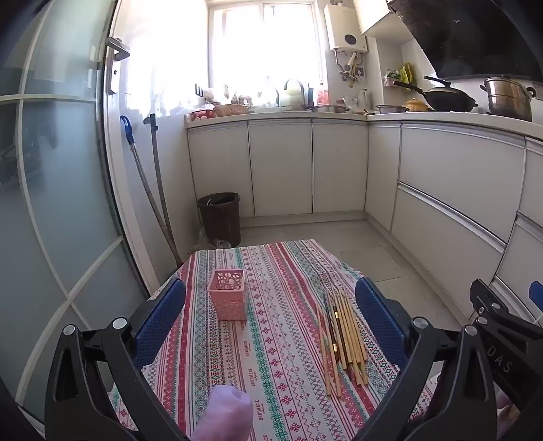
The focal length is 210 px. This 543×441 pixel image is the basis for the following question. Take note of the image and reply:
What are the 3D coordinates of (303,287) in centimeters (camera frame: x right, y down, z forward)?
(8.4, 17.4, 52.7)

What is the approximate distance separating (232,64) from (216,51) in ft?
0.811

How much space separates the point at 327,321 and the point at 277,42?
2.164 m

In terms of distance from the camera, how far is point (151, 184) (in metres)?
0.791

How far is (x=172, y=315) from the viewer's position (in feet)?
0.302

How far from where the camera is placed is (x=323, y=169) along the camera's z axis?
4.330 feet

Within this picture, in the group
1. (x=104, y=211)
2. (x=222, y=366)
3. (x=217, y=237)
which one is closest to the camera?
(x=222, y=366)

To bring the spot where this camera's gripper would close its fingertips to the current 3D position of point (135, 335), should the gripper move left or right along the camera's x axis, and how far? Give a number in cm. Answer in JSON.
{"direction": "left", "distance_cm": 5.5}

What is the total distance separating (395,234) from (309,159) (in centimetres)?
70.9

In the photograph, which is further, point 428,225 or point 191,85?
point 191,85

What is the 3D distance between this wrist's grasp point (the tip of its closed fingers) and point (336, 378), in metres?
0.306

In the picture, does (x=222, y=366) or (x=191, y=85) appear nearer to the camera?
(x=222, y=366)

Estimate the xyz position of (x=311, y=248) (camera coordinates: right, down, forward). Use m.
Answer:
(0.136, 0.091, 0.703)

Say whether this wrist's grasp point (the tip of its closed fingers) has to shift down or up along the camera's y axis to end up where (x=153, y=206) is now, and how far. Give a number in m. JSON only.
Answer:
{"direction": "up", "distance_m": 0.090}

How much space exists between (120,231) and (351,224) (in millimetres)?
1391

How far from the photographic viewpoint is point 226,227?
3.824 feet

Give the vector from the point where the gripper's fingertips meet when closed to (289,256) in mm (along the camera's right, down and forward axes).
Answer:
(57, 77, 533)

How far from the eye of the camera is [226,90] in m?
1.596

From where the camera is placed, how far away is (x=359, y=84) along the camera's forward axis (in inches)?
58.92

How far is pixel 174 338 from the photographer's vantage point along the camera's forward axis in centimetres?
37.5

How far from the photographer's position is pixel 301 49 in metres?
1.449

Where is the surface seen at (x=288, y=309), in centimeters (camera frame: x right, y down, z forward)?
(3.9, 20.7, 46.2)

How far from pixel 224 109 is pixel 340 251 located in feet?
3.833

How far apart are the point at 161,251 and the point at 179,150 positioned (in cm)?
60.8

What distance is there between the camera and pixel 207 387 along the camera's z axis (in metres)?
0.274

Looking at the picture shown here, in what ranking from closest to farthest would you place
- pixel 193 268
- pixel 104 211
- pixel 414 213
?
pixel 104 211 < pixel 193 268 < pixel 414 213
